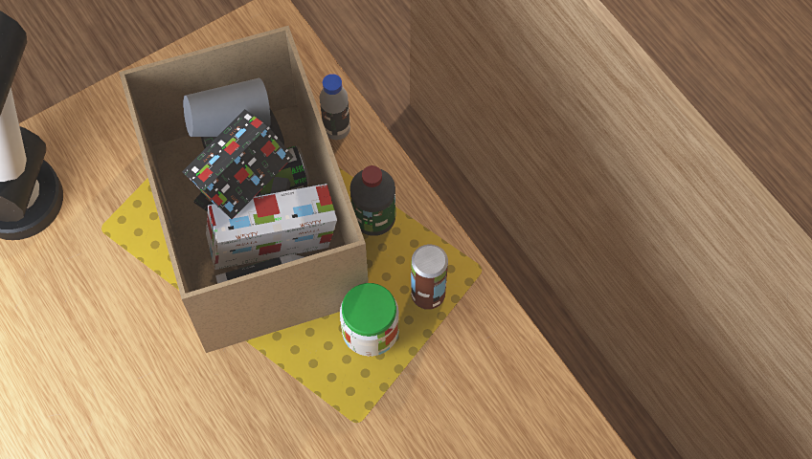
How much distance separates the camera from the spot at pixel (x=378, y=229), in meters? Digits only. 1.88
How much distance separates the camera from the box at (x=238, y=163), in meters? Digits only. 1.68
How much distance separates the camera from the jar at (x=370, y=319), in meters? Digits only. 1.74
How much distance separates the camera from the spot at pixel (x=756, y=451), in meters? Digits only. 2.10
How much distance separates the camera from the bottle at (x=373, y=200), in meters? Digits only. 1.81
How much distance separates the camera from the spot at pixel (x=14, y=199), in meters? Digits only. 1.79
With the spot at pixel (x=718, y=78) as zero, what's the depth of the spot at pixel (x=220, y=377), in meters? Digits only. -1.01
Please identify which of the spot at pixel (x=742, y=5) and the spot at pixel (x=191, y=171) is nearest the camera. spot at pixel (x=191, y=171)
